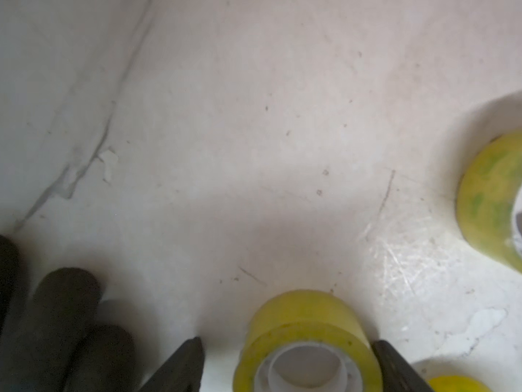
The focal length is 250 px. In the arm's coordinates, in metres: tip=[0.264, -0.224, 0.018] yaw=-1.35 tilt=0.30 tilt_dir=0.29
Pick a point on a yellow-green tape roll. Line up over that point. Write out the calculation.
Yellow-green tape roll: at (307, 376)
Going straight down, the gripper lands at: (289, 352)
Error right in the image ~ 0.007 m
Error up in the image ~ -0.011 m
Image right, in the arm's axes = (cos(yaw), sin(yaw)) = (cos(-1.35), sin(-1.35)) = (0.219, -0.976)
Image up, in the arm's axes = (-sin(yaw), cos(yaw)) = (0.976, 0.219)
Move = error right * image right + error up * image up = 0.007 * (0.219, -0.976) + (-0.011) * (0.976, 0.219) = (-0.009, -0.009) m
Goal = tip + move = (0.264, -0.224) + (-0.009, -0.009) = (0.255, -0.233) m
Distance to move = sqrt((-0.009)**2 + (-0.009)**2) = 0.013 m
Lined up already (within 0.02 m)? 0.013 < 0.02, so yes
